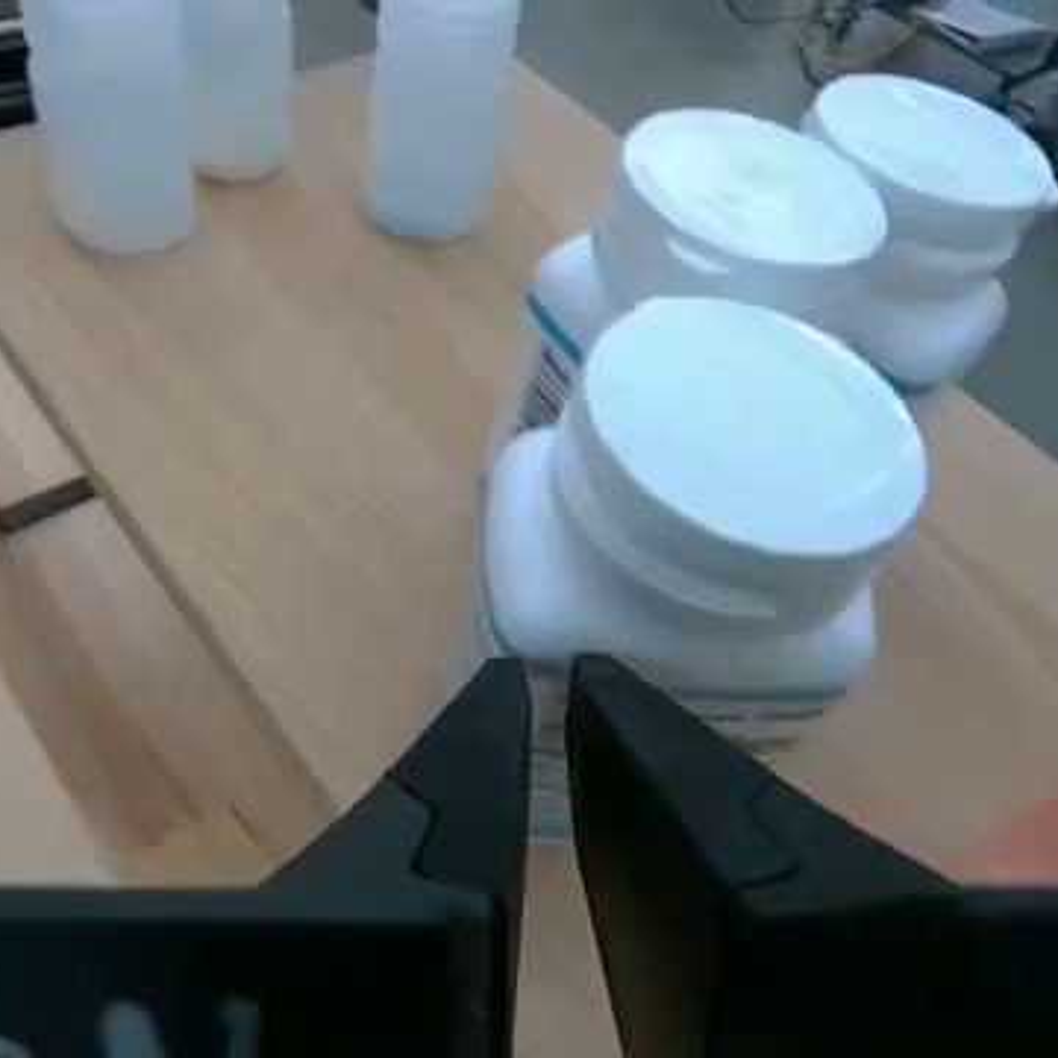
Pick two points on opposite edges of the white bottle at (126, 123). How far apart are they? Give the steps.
Physical size ≈ 3.3 cm
Edges: (41, 130), (190, 119)
Apparent size = √((190 − 41)² + (130 − 119)²) = 149 px
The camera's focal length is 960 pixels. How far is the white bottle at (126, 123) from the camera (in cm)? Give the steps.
Depth = focal length × physical size / apparent size = 960 × 3.3 / 149 = 21.3 cm
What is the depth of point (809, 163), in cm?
14.0
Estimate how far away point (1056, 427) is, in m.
1.770
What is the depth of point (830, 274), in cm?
12.6
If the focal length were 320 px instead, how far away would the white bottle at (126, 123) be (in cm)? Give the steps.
Depth = focal length × physical size / apparent size = 320 × 3.3 / 149 = 7.1 cm
